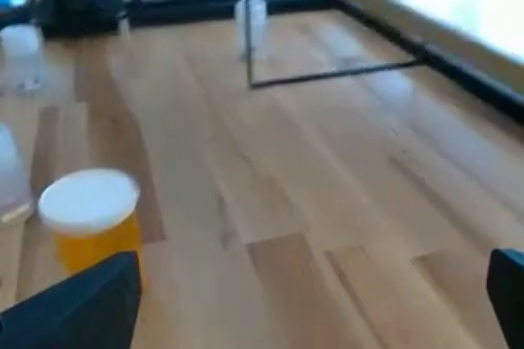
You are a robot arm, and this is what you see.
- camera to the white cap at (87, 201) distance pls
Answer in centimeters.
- 23.9 centimeters from the camera.
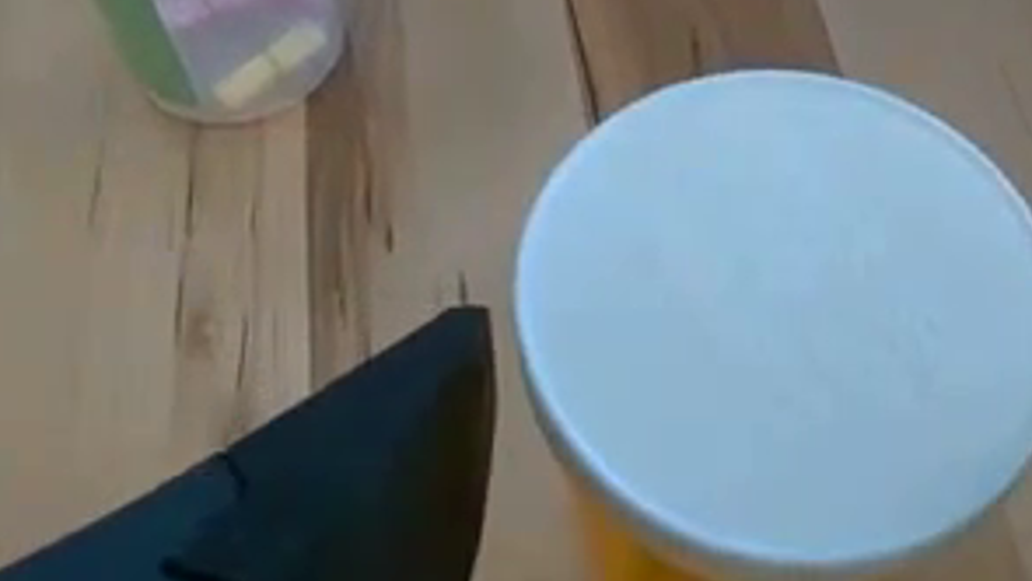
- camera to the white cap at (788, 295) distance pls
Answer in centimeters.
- 9.1 centimeters from the camera.
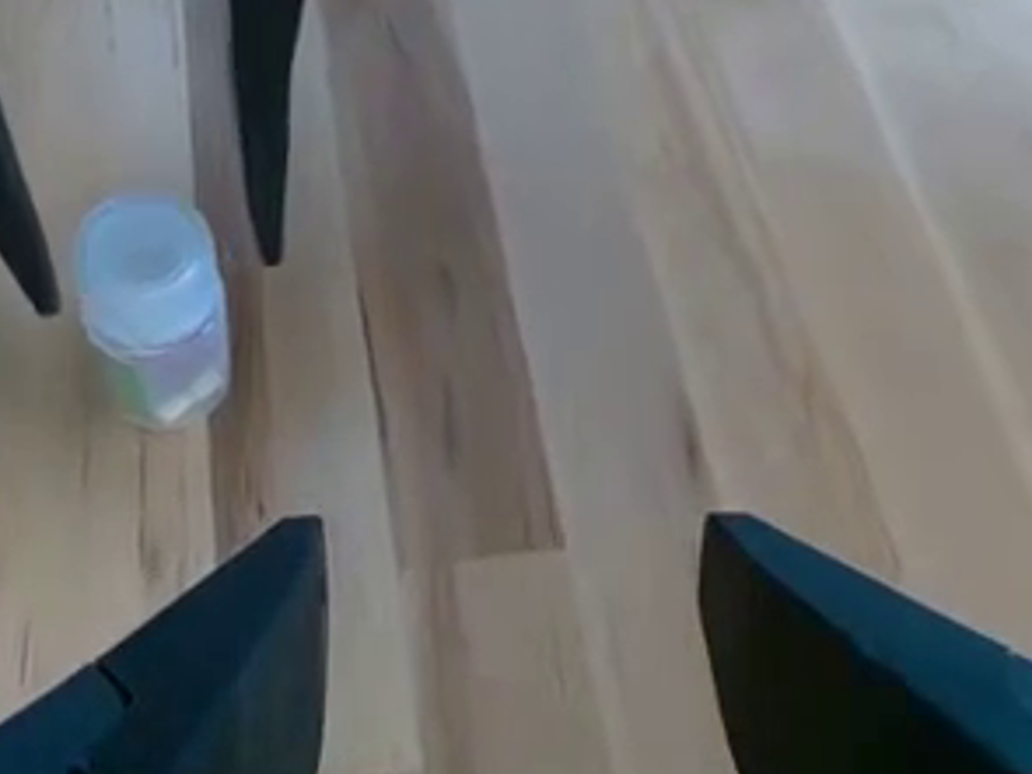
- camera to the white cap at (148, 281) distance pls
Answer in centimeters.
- 25.0 centimeters from the camera.
